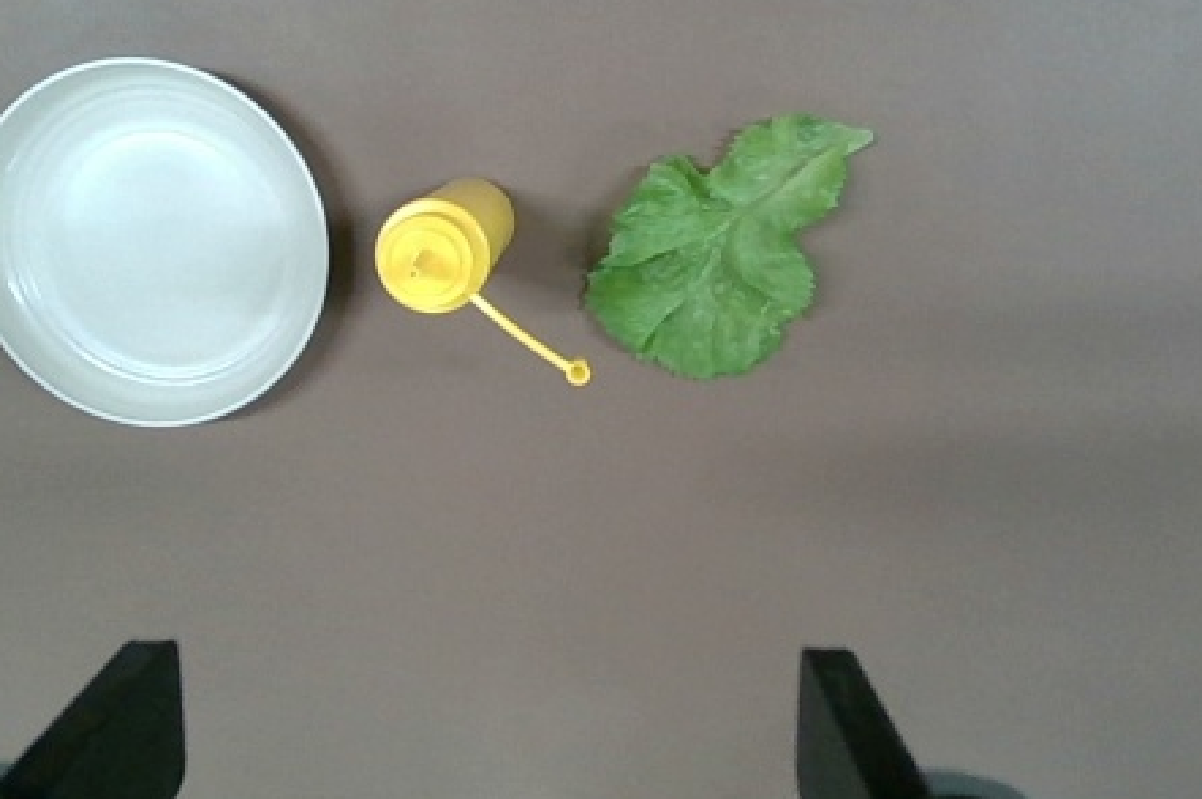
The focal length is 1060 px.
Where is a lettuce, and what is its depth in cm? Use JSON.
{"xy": [722, 251], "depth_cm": 56.7}
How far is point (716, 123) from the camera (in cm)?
56.2
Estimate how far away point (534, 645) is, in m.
0.621
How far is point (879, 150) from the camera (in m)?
0.561
